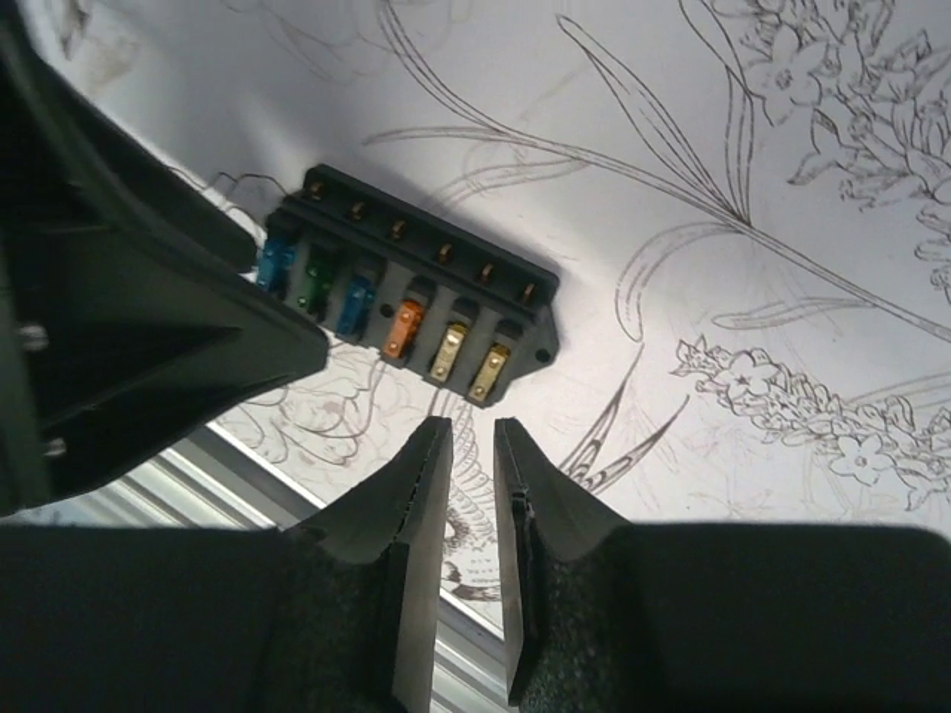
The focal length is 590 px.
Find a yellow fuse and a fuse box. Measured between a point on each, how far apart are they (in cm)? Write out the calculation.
Yellow fuse: pixel (497, 357), depth ≈ 19.5 cm
Fuse box: pixel (453, 311), depth ≈ 18.7 cm
Offset across the image ≈ 2.0 cm
Depth offset = 19.5 - 18.7 = 0.8 cm
Total distance = √(offset across the image² + depth offset²) = √(2.0² + 0.8²) = 2.2 cm
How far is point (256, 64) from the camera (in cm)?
19.1
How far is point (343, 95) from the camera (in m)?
0.19
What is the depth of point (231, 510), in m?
0.30
